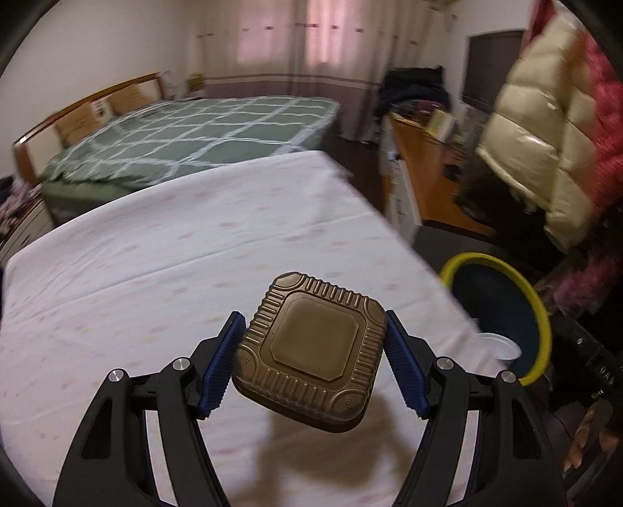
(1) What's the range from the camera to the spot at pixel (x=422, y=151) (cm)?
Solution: Maybe 104.9 cm.
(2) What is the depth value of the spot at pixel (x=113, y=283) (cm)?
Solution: Roughly 19.2 cm from the viewpoint.
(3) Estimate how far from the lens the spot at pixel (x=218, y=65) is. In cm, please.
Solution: Maybe 221.0 cm.
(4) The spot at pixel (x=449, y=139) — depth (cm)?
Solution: Around 125.0 cm.
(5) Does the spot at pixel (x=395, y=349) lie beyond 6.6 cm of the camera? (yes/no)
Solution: yes
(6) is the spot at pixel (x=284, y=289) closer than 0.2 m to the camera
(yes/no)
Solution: yes
